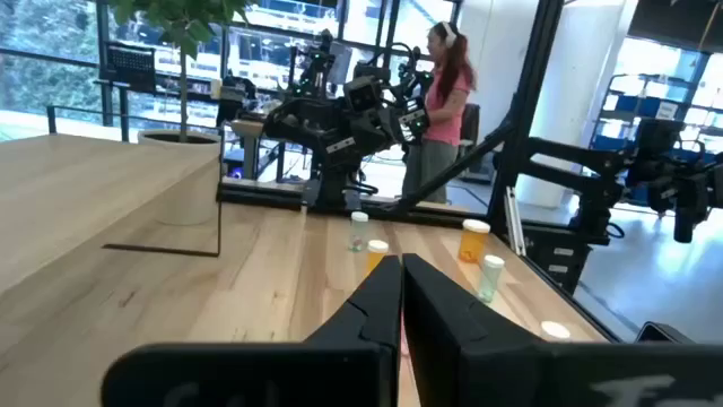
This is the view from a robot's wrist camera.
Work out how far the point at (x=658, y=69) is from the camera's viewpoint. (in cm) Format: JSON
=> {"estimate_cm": 415.6}
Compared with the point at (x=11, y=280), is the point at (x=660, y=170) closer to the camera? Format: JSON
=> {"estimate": false}
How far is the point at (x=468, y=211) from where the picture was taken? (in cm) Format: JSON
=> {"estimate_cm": 86.4}
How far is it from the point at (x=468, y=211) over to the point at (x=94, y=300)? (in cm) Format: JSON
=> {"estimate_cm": 72.0}
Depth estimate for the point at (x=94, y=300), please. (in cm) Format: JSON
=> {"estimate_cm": 38.6}
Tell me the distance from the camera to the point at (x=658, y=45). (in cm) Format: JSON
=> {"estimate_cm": 408.6}
